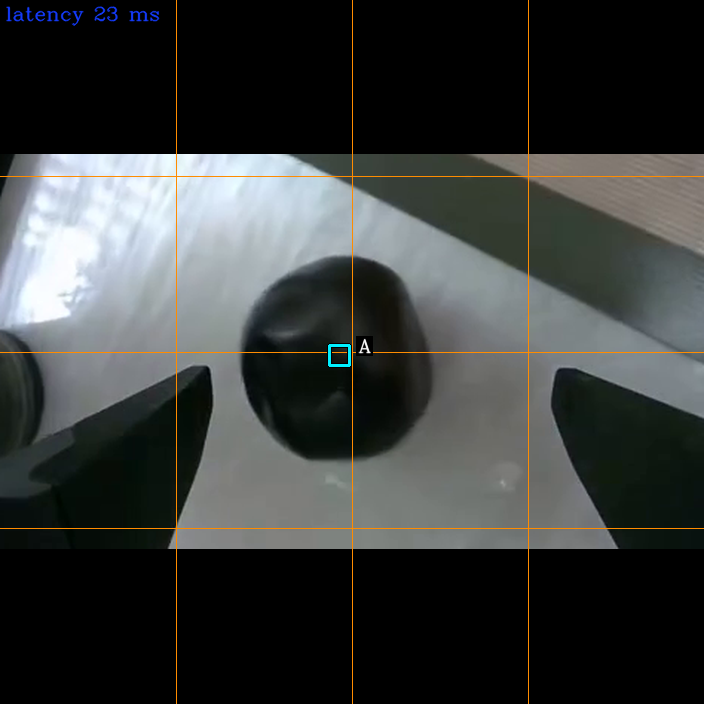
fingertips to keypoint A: 14 millimeters
